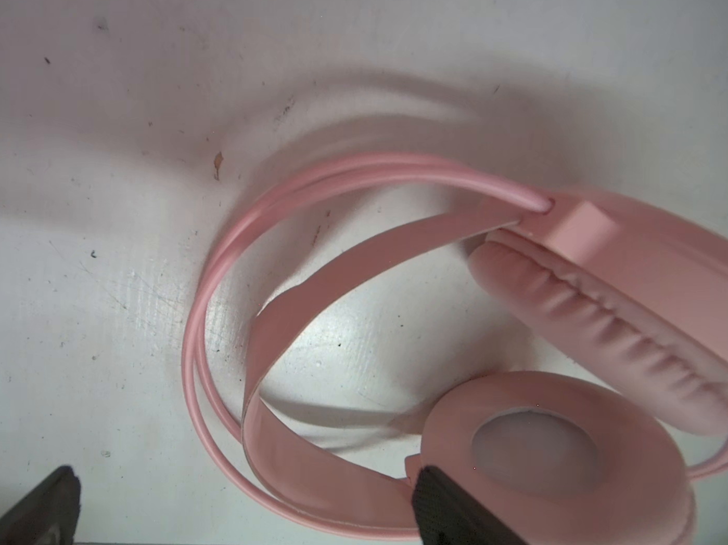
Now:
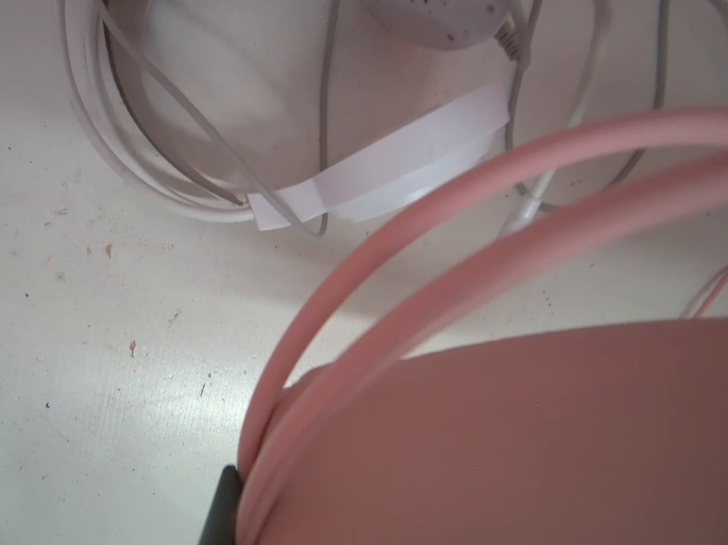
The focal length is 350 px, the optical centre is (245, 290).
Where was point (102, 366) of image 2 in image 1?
[171, 193]
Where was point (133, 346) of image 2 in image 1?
[219, 161]
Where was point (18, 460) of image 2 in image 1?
[57, 333]
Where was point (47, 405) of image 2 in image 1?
[93, 254]
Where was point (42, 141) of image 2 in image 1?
out of view
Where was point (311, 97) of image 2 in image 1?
out of view
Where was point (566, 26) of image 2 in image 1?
out of view
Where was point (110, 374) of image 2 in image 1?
[183, 208]
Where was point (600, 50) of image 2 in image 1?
out of view
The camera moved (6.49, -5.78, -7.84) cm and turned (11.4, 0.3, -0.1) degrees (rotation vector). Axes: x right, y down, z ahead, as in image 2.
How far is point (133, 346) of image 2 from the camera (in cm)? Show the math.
In image 1: (219, 161)
Lens distortion: small, but non-square pixels can throw off triangulation
Depth ~ 24.1 cm
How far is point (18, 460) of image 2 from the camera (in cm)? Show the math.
In image 1: (57, 333)
Lens distortion: small, but non-square pixels can throw off triangulation
Depth ~ 24.6 cm
